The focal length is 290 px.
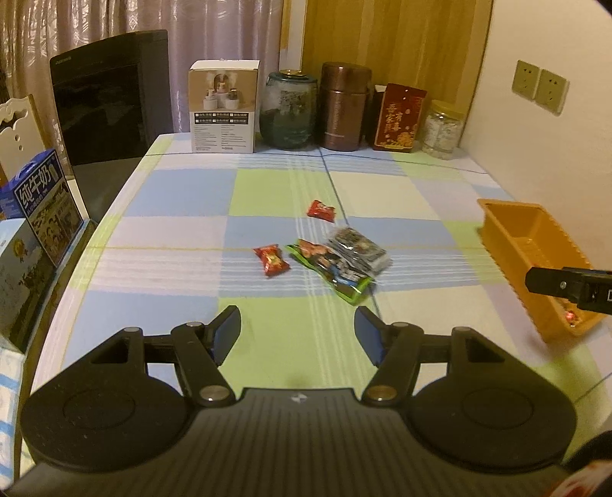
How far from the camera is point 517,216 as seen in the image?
0.407 m

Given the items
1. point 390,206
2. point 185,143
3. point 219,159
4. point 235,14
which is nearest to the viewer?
point 390,206

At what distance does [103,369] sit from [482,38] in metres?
0.930

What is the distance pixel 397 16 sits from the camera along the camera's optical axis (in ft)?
1.600

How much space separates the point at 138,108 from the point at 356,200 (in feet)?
2.052

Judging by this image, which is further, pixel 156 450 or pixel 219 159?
pixel 219 159

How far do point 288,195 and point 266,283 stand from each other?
0.190 m

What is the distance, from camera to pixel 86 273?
29.8 centimetres

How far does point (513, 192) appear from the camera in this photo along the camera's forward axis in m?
0.550

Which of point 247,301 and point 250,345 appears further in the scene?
point 247,301

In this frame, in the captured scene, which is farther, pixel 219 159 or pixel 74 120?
pixel 74 120

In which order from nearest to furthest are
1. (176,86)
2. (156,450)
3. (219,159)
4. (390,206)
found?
(156,450), (390,206), (219,159), (176,86)

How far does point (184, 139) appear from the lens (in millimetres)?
605

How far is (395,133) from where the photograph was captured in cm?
60.8

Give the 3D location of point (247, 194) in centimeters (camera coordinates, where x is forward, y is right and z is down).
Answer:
(45.8, -8.2, -7.7)

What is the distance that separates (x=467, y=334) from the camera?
0.083 m

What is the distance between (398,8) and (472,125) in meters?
0.399

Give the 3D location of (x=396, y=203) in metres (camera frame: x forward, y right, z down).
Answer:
(0.476, 0.171, -0.065)

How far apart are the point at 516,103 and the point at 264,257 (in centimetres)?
69.4

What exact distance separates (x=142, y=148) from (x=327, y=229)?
0.628 m

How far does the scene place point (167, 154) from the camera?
54.7cm

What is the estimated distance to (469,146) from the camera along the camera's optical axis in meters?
0.699

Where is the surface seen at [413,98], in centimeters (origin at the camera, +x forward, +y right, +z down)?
(54.9, 26.0, -32.3)
